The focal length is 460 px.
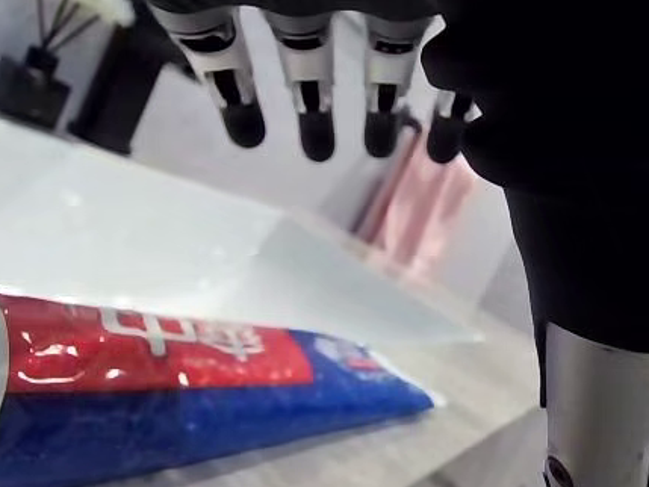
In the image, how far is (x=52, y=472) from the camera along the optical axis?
0.09 meters

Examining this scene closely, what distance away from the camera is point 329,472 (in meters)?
0.15

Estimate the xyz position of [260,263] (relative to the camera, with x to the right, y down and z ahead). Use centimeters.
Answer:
(-8.5, 2.8, 62.7)

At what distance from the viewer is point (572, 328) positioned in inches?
2.53

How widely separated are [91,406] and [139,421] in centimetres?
1.2

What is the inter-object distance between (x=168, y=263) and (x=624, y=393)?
0.51 metres

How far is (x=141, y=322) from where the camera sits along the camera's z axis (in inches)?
4.47

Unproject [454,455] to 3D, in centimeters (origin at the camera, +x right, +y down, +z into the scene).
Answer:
(6.1, 9.9, 20.9)

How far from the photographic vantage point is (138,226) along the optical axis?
49.1 centimetres

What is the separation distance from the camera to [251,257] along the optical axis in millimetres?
620

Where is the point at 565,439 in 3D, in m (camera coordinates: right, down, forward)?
(0.041, 0.033, 0.075)

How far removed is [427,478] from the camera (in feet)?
0.60

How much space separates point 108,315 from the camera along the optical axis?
108 mm

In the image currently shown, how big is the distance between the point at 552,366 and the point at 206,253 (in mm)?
521

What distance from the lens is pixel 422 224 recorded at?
3.343 feet
